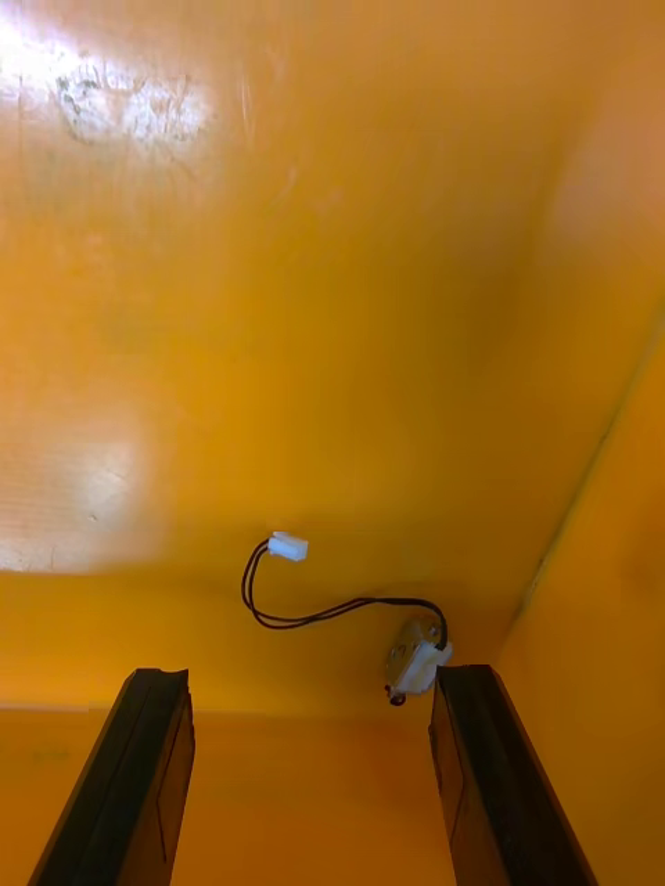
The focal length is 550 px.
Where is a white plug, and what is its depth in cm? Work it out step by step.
Location: (287, 546)
Edges: (269, 540), (306, 552)
Size in pixels = √((306 - 269)² + (552 - 540)²) = 39 px
Actual size ≈ 1.0 cm
Distance from the camera = focal length × actual size / size in pixels = 550 × 1.0 / 39 = 14.1 cm
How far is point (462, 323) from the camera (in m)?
0.12
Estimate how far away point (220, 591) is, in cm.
14.1
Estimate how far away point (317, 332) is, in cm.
11.3
